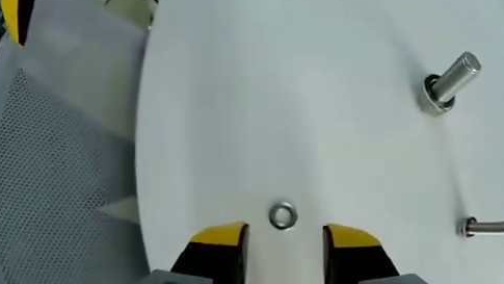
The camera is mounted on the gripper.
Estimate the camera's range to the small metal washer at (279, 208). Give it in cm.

~14.1 cm

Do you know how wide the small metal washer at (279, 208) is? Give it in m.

~0.019 m

